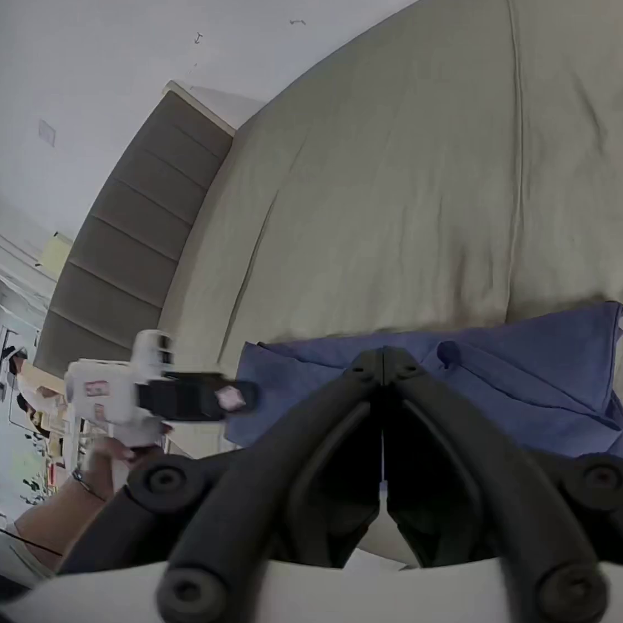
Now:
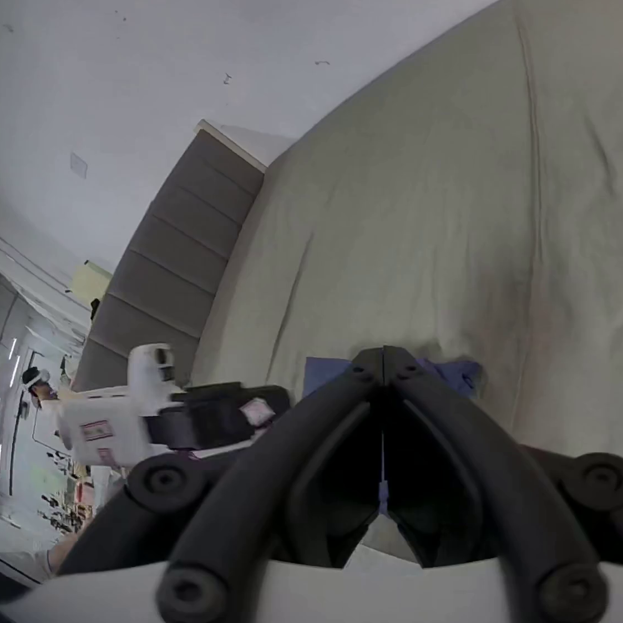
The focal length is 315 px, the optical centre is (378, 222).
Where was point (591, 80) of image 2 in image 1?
[580, 43]
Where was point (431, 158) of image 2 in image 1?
[404, 116]
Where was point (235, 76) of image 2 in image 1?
[207, 34]
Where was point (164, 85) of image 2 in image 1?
[134, 44]
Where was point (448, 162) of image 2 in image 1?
[423, 119]
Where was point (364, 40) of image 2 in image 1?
[343, 0]
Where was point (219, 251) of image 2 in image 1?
[183, 216]
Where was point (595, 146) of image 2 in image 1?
[583, 106]
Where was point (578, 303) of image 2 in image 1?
[564, 270]
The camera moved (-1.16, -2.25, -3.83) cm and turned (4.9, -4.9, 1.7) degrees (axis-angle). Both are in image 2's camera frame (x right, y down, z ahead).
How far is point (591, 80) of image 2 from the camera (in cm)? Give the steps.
Same point in image 1: (580, 43)
Lens distortion: too large to triangulate
Depth by eye ≈ 38.4 cm
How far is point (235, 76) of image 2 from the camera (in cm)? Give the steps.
Same point in image 1: (207, 34)
Lens distortion: too large to triangulate
Depth by eye ≈ 105.7 cm
